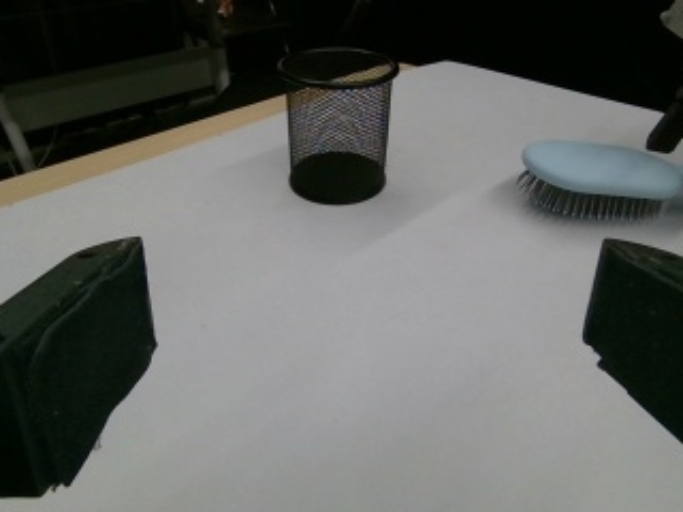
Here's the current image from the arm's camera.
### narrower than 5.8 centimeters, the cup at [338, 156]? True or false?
false

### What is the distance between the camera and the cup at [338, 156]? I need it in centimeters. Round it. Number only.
35

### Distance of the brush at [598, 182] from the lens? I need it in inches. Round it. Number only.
13

